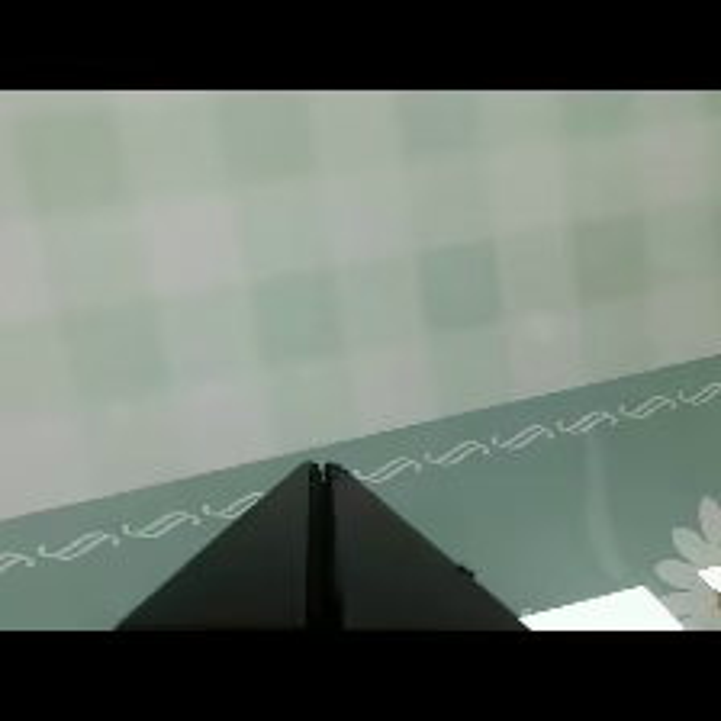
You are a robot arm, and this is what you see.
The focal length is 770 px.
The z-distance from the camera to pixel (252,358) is 13.2 in.
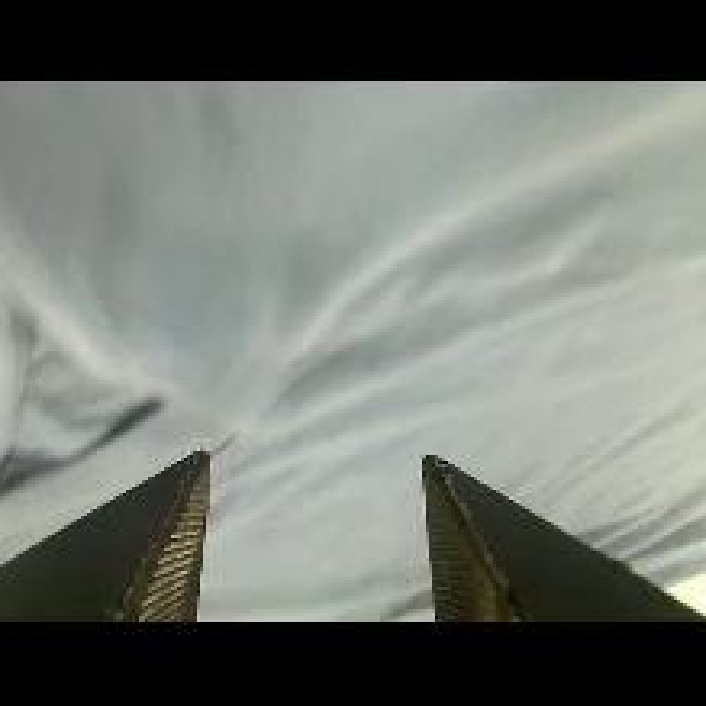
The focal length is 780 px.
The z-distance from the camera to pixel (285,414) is 9.4 in.
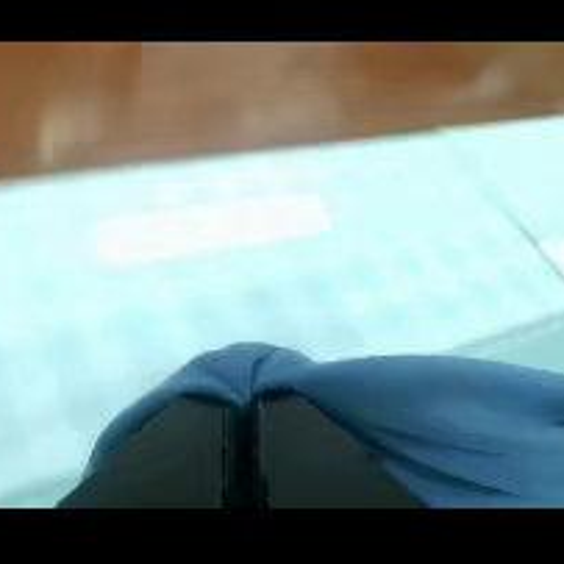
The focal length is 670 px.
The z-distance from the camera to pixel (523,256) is 38.0 in.
